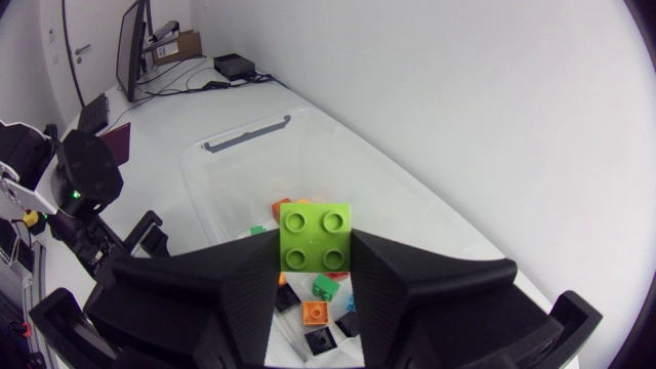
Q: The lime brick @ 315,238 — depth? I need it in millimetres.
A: 97 mm
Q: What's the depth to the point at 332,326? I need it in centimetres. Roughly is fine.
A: 26 cm
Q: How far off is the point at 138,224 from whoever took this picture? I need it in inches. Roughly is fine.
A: 8 in
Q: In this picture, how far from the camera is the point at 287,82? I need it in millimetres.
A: 800 mm
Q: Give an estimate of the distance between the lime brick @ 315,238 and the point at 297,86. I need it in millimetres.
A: 739 mm
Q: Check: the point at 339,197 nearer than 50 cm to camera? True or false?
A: True
